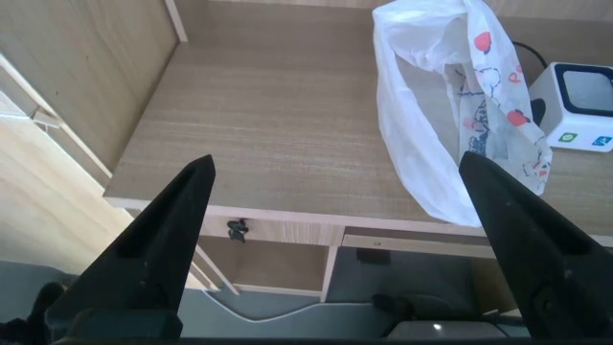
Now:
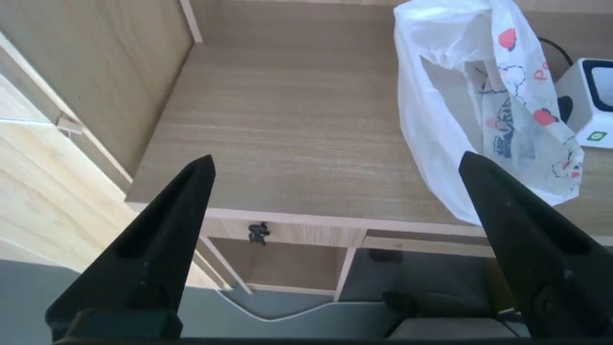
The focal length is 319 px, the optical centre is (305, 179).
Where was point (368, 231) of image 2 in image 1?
[346, 228]
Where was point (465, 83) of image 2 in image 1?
[444, 85]
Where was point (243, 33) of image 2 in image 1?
[229, 33]
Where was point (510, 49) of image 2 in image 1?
[485, 52]
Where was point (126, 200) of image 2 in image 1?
[105, 195]
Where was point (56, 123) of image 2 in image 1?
[33, 116]
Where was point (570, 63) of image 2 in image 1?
[544, 67]
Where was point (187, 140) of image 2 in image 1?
[168, 137]
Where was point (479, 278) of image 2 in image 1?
[464, 279]
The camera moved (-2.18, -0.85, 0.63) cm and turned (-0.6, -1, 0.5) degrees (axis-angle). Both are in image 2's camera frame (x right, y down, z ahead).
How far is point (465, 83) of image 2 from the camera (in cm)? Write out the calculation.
In image 1: (444, 85)
Lens distortion: small
With the camera's turn undone = (444, 85) rotated by (0.6, 1, -0.5) degrees = (450, 79)
Parallax in x = 450 - 465 = -15 px
Pixels from centre = 450 - 305 = 145 px
Depth = (focal length × move right - pixels from centre × move ahead) / parallax = (319 × (-2.18) - 145 × 0.63) / (-15) = (-695.42 - 91.35) / (-15) = -786.77 / (-15) = 52.5 cm
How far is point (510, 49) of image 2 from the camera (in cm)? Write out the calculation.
In image 1: (485, 52)
Lens distortion: small
With the camera's turn undone = (485, 52) rotated by (0.6, 1, -0.5) degrees = (492, 45)
Parallax in x = 492 - 510 = -18 px
Pixels from centre = 492 - 305 = 187 px
Depth = (focal length × move right - pixels from centre × move ahead) / parallax = (319 × (-2.18) - 187 × 0.63) / (-18) = (-695.42 - 117.81) / (-18) = -813.23 / (-18) = 45.2 cm
